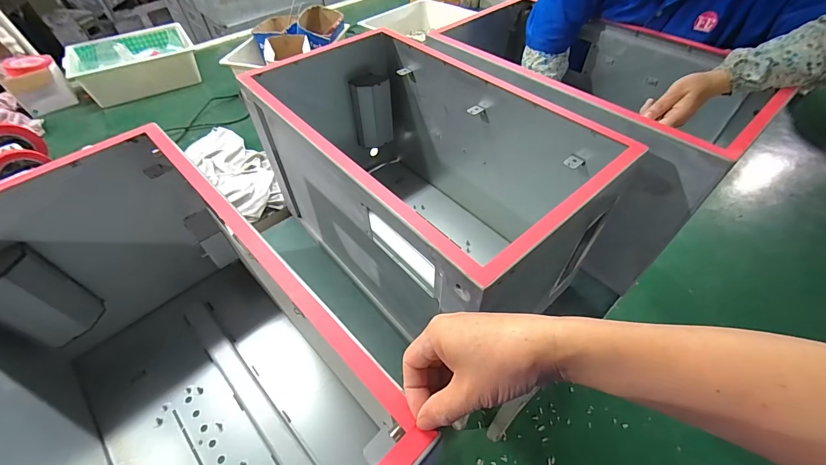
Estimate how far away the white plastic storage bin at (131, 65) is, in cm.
121.6
